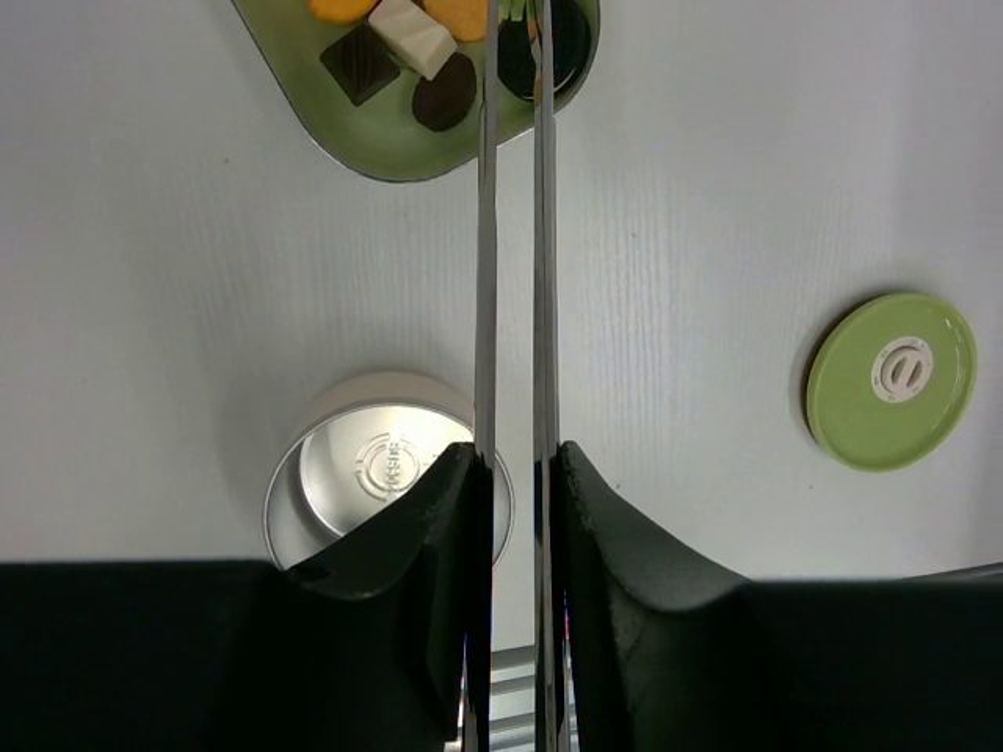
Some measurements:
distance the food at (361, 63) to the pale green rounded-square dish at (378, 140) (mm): 34
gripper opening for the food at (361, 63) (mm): 27
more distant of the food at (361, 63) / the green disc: green disc
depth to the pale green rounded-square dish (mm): 281
